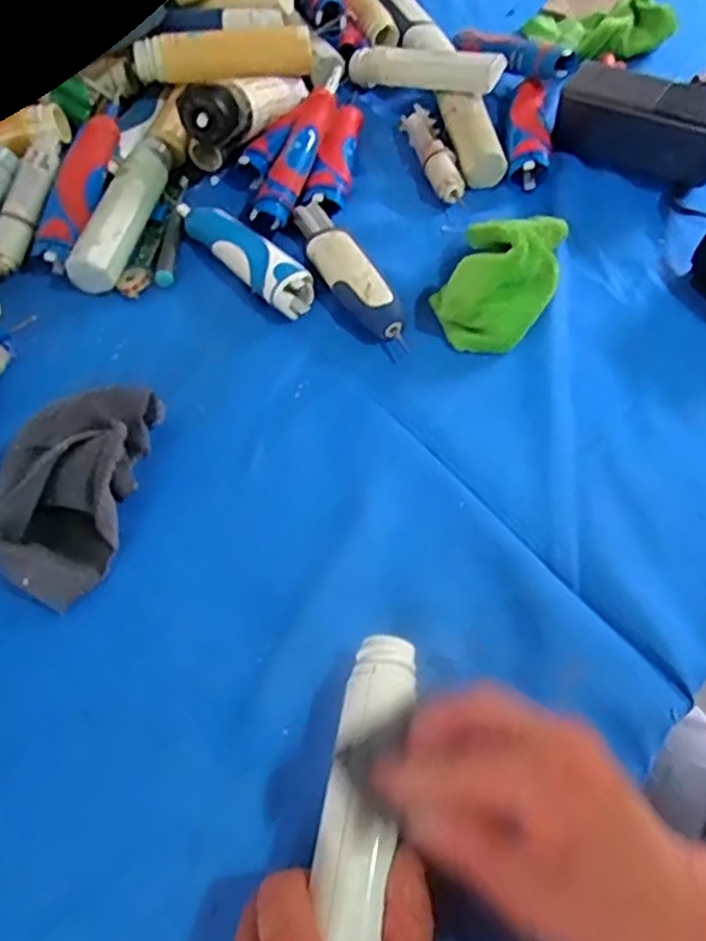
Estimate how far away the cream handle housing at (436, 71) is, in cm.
57.0
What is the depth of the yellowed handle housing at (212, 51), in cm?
55.3
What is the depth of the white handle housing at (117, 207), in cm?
51.8
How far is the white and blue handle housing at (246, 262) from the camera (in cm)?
49.6
